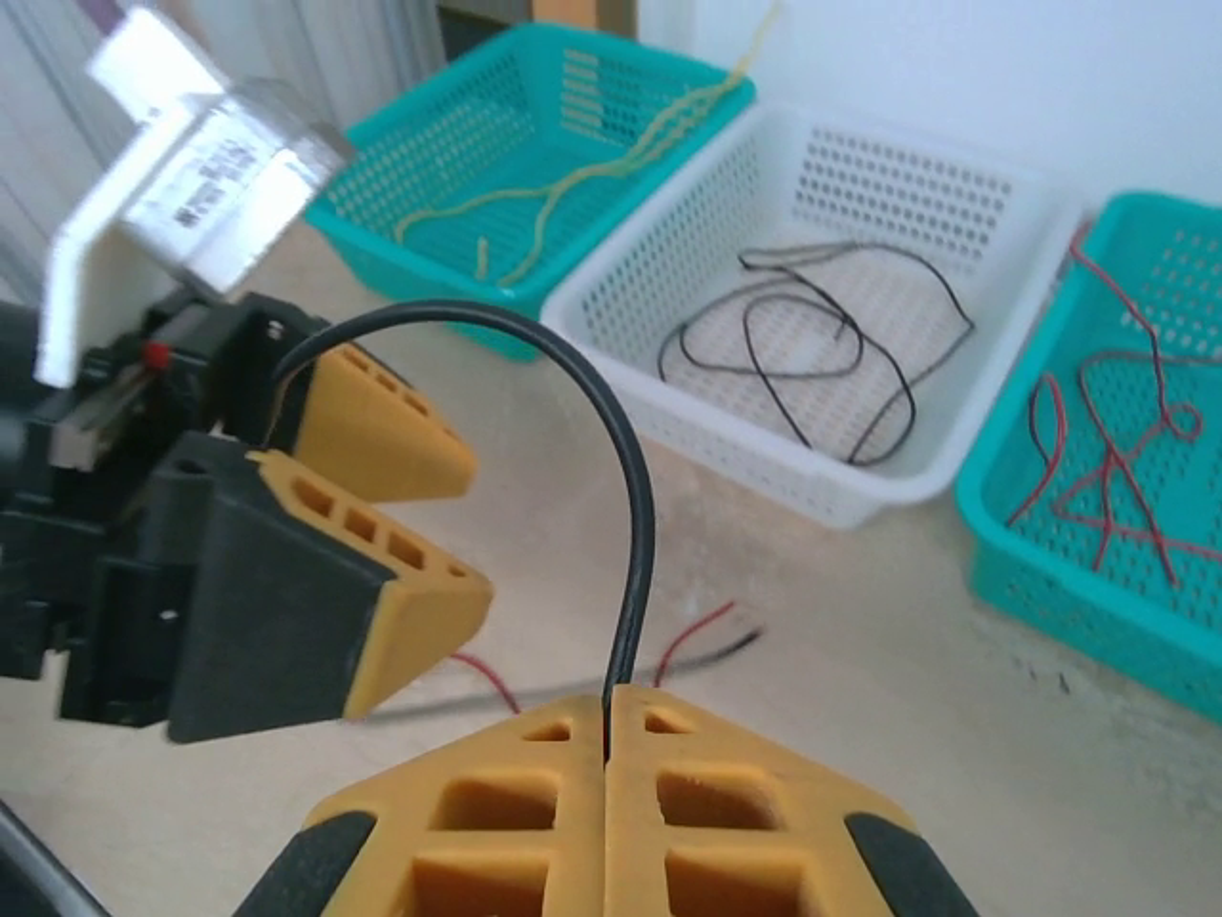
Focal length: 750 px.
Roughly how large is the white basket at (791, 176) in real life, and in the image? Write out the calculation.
Actual size ≈ 26.9 cm
Opposite edges: (644, 205), (1001, 383)
Size in pixels = √((1001 - 644)² + (383 - 205)²) = 399 px
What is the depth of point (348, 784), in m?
0.41
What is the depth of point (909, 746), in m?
0.41
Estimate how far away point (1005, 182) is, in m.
0.57
